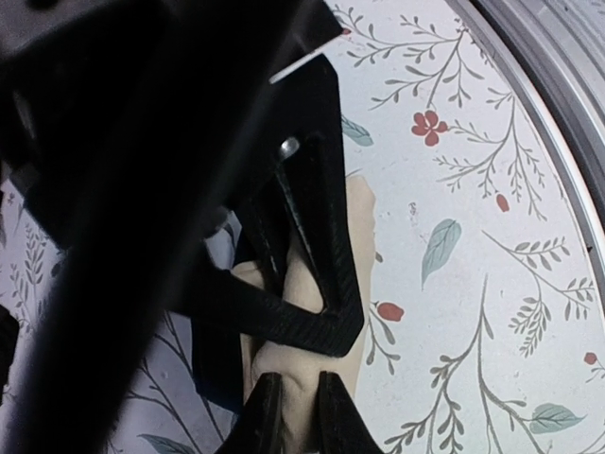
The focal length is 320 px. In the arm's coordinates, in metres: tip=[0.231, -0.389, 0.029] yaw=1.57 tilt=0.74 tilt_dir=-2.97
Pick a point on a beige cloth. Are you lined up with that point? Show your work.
Beige cloth: pixel (299, 366)
Going straight down, the gripper lands at: (311, 371)
Gap right in the image ≈ 0.001 m
Gap up in the image ≈ 0.008 m
Image right, in the arm's axes = (cos(yaw), sin(yaw)) = (cos(1.57), sin(1.57)) = (0.001, 1.000)
Image up, in the arm's axes = (-sin(yaw), cos(yaw)) = (-1.000, 0.001)
Move = gap right × image right + gap up × image up = 0.001 × (0.001, 1.000) + 0.008 × (-1.000, 0.001) = (-0.008, 0.001) m
New position = tip + move = (0.231, -0.389) + (-0.008, 0.001) = (0.223, -0.388) m
Length of the move = √((-0.008)² + 0.001²) = 0.008 m
Lined up (within 0.02 m)? 0.008 < 0.02, so yes
